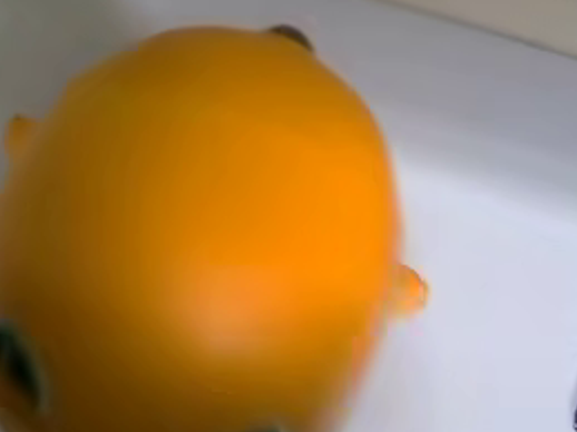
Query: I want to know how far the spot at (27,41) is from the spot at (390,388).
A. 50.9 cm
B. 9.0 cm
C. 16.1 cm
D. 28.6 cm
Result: C. 16.1 cm
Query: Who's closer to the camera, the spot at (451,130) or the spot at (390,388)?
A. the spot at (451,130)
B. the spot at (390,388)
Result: B. the spot at (390,388)
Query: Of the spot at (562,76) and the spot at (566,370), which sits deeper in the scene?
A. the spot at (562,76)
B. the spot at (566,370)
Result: A. the spot at (562,76)
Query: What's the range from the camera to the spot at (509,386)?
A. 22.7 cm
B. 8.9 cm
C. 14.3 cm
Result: A. 22.7 cm
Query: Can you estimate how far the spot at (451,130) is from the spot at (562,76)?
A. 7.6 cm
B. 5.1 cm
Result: B. 5.1 cm
